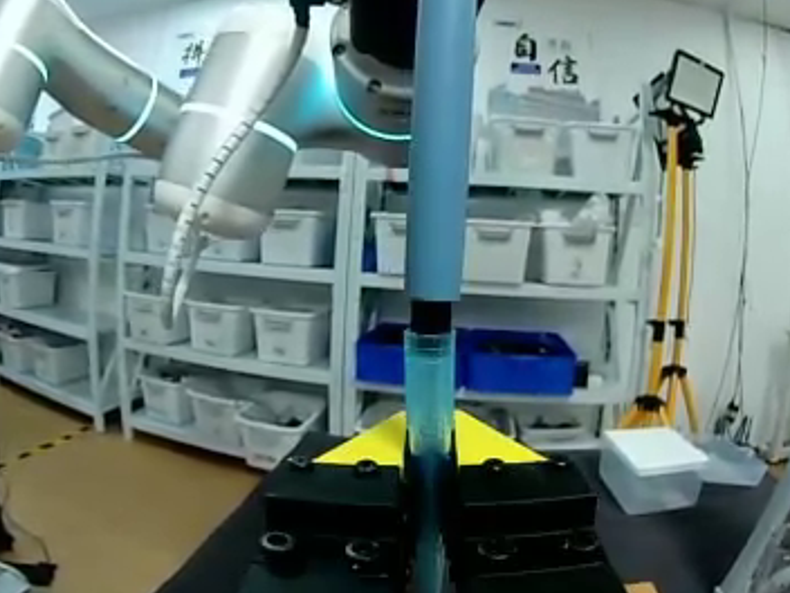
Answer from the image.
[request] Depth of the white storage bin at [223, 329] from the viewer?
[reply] About 189.4 cm.
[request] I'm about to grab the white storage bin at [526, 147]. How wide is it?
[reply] About 25.4 cm.
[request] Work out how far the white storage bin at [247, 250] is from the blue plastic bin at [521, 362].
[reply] About 124.1 cm.
